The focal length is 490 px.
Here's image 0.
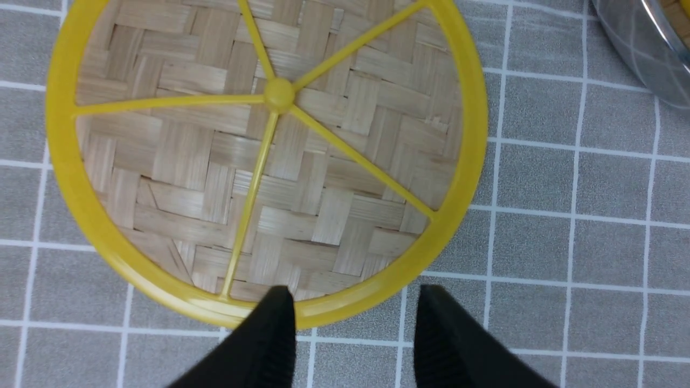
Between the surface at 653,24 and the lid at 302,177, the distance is 7 inches.
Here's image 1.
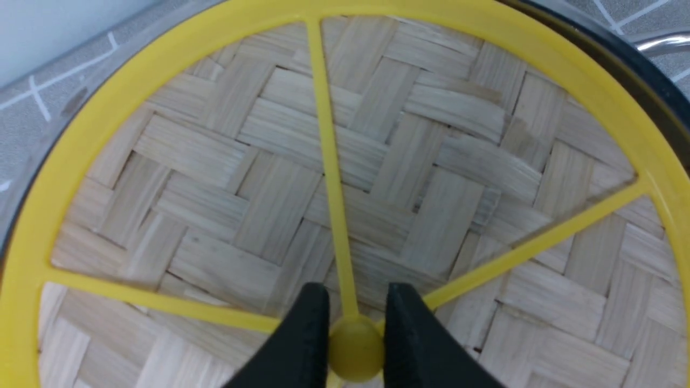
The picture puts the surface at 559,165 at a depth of 5 inches.
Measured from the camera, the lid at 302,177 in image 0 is 9 inches away.
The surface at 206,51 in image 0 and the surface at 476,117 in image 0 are 5 inches apart.
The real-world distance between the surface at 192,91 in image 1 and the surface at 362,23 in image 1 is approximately 2 inches.
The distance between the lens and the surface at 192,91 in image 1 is 5 inches.
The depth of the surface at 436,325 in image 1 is 4 inches.
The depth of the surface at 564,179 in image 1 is 5 inches.
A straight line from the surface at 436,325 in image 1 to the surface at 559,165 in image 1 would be 3 inches long.
